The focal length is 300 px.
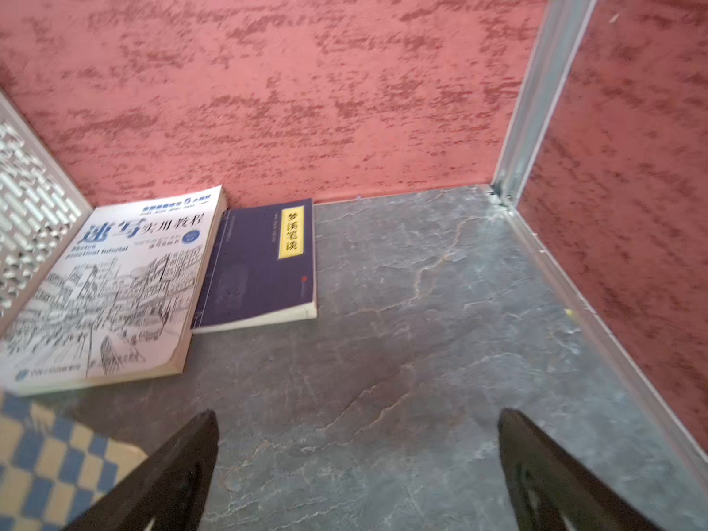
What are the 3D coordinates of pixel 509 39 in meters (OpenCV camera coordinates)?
(0.186, -0.254, 0.353)

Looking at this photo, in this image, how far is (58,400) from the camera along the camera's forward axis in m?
0.27

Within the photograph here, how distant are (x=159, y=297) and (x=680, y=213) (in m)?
0.51

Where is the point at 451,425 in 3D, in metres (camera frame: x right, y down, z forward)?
(0.079, 0.121, 0.245)

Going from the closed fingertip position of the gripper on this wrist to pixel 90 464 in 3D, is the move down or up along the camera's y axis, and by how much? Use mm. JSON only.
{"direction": "down", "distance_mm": 33}

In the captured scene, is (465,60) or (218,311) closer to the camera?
(218,311)

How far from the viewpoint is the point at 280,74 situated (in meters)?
0.35

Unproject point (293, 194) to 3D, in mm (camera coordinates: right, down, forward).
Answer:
(-94, -103, 461)

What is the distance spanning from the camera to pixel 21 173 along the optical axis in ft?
1.12

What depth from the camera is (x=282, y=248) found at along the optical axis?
36.8 centimetres

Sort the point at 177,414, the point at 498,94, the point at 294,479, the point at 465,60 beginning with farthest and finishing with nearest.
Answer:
the point at 498,94 > the point at 465,60 > the point at 177,414 > the point at 294,479

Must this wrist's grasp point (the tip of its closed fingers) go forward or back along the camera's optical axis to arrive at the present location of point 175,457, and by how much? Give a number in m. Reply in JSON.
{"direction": "back", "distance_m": 0.020}

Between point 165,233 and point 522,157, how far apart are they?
507 mm

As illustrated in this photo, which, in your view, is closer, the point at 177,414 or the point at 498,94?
the point at 177,414

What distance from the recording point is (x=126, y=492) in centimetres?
6.5

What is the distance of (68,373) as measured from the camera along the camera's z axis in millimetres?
274

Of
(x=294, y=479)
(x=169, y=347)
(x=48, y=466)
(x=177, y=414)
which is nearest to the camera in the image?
(x=48, y=466)

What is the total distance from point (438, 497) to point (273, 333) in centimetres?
19.1

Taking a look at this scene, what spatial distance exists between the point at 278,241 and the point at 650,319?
1.333ft

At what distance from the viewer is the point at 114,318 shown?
309 mm

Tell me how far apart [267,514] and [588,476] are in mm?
222

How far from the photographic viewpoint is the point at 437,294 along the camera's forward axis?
1.076 feet

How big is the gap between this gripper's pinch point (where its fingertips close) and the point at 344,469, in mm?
164

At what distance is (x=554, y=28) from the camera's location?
0.34 m

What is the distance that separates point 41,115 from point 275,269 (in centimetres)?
32.4

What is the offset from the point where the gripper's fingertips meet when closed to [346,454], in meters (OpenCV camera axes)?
(-0.006, 0.088, 0.139)

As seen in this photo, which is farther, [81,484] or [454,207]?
[454,207]
